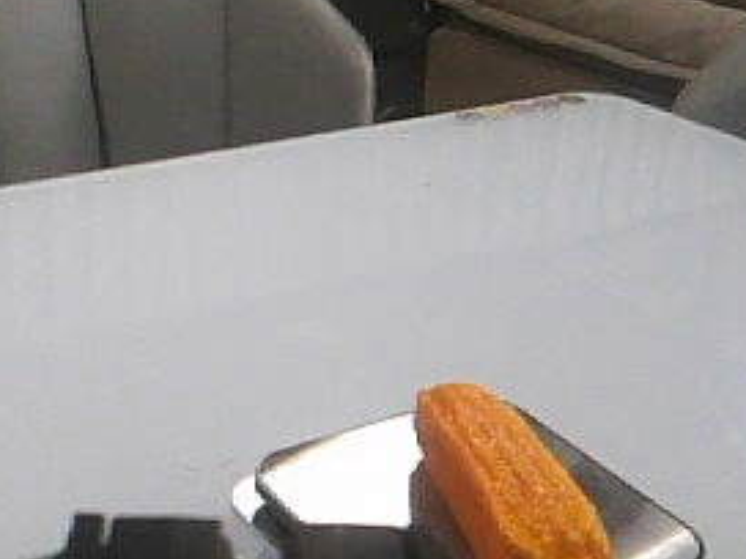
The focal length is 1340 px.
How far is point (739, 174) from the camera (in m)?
1.013
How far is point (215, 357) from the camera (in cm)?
72.7
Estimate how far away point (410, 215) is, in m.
0.922
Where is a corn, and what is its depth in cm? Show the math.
Position in the image: (533, 527)
Endpoints: (458, 523), (564, 465)
Size in pixels = √((564 − 458)² + (523 − 465)²) = 121 px
True size ≈ 4.4 cm
Depth = focal length × true size ÷ size in pixels = 1340 × 4.4 ÷ 121 = 48.7 cm
